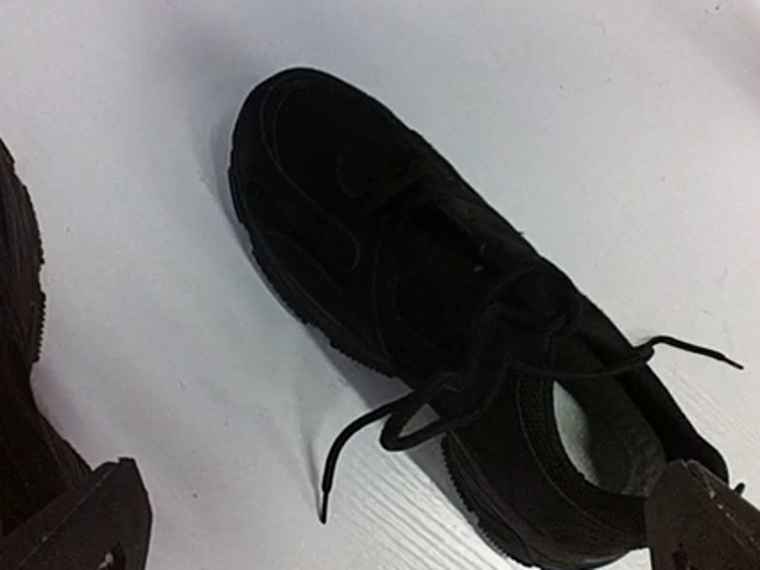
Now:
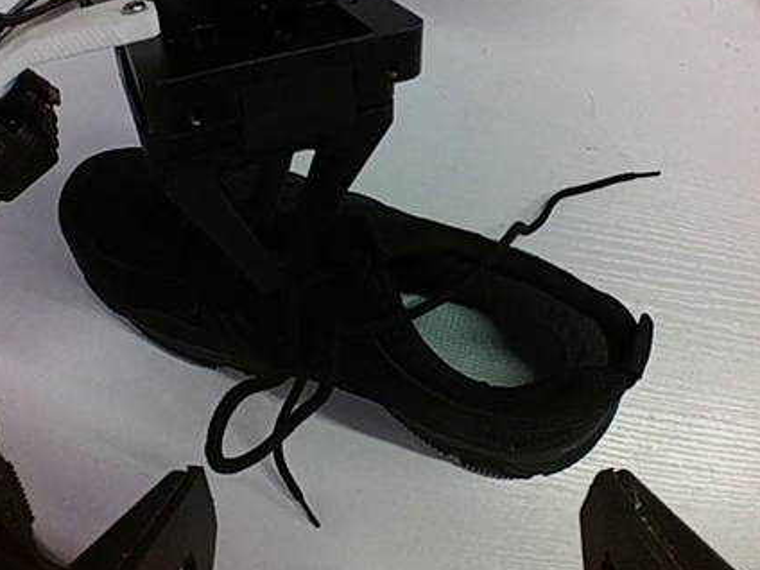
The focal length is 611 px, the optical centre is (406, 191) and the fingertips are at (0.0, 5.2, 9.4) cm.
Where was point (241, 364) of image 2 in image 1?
[341, 336]
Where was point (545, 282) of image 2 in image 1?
[656, 409]
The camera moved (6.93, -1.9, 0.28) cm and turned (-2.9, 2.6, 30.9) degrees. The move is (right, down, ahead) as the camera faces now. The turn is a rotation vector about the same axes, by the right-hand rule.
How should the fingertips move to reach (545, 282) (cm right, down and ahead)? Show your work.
Match in image 1: (656, 409)
Lens distortion: too large to triangulate
Depth by eye: about 22.1 cm
Right of the camera: about 5.2 cm
Down from the camera: about 3.4 cm
From the fingertips = (right, down, depth) - fingertips = (5.2, 3.4, 22.1) - (0.0, 5.2, 9.4) = (5.2, -1.8, 12.7) cm
Between the fingers? no
